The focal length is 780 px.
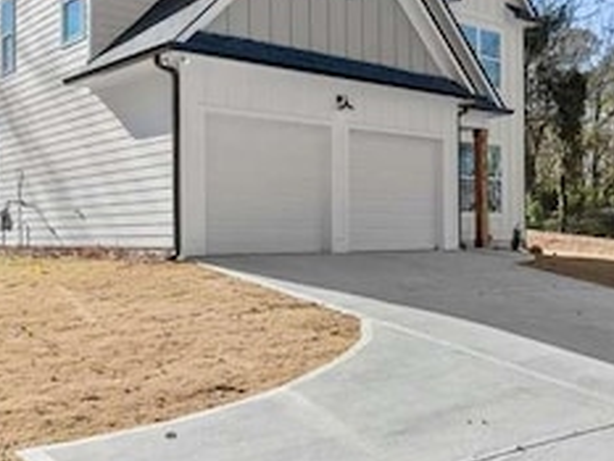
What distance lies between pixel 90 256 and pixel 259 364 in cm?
702

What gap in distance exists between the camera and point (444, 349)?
674 centimetres

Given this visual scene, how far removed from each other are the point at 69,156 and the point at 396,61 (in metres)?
6.02

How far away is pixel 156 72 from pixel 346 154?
11.0 ft

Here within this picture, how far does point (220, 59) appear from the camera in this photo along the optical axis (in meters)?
11.1

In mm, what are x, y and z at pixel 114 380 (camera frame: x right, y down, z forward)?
(-1437, 1127, 5949)

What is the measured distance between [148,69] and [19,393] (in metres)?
6.58

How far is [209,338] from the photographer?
278 inches

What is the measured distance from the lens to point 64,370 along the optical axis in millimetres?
6230

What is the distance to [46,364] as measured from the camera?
251 inches

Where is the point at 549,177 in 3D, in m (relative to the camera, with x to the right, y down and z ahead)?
(10.04, -2.20, 31.62)

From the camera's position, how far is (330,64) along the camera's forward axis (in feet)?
40.6

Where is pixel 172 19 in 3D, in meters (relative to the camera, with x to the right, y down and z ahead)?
(-1.97, -3.14, 11.67)

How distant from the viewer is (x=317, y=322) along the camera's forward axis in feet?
25.0

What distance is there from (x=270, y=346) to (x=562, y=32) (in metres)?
28.0

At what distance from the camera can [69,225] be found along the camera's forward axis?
45.4 feet

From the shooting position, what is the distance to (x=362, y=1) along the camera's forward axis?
13.4m
